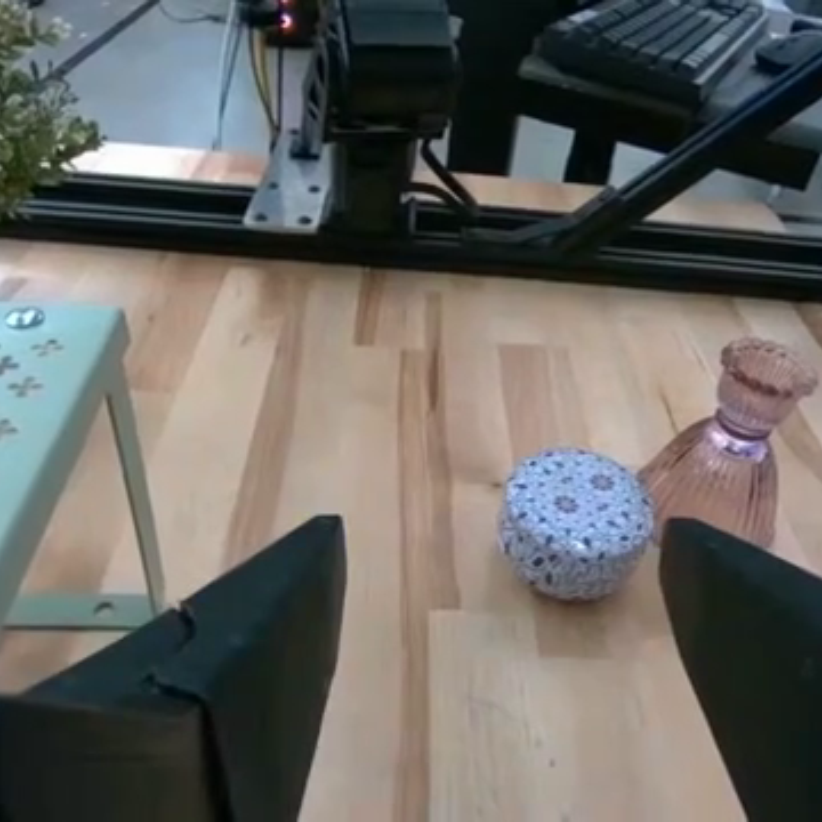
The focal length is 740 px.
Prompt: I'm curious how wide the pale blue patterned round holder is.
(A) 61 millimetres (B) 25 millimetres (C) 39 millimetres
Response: (A)

